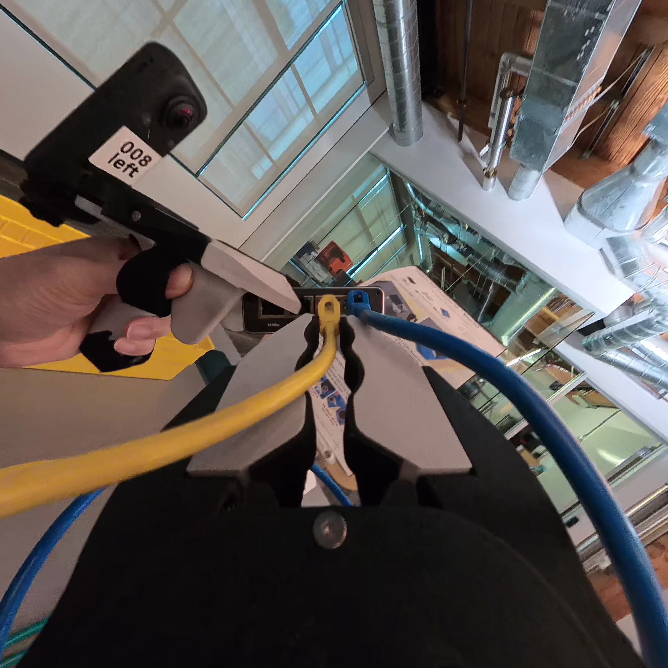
range delta the point at <540, 357> minus the point at <555, 174> - 1.23 m
depth of the point at <69, 570> - 0.25 m
the point at <568, 294> range from camera - 2.44 m
